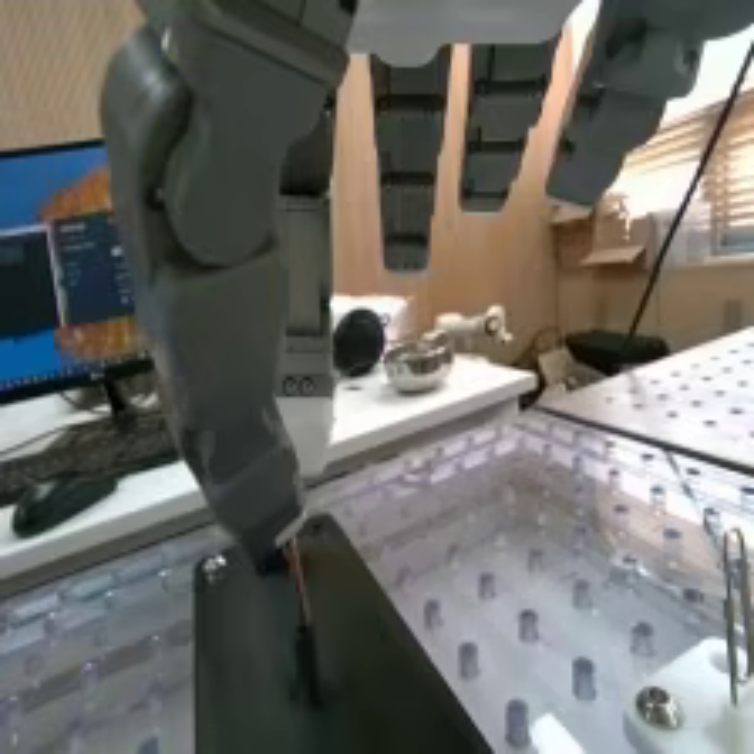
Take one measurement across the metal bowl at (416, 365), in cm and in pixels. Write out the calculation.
Real size ~ 11.0 cm
Opposite edges: (387, 375), (451, 354)
Apparent size = sqrt((451 - 387)**2 + (375 - 354)**2) = 67 px
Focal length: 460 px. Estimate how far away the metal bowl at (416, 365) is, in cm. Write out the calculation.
Depth = focal length * real size / apparent size = 460 * 11.0 / 67 = 75.5 cm
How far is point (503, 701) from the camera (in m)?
0.136
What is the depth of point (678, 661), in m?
0.125
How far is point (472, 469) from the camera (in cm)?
28.5
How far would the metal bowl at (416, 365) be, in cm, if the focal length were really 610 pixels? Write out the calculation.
Depth = focal length * real size / apparent size = 610 * 11.0 / 67 = 100.1 cm
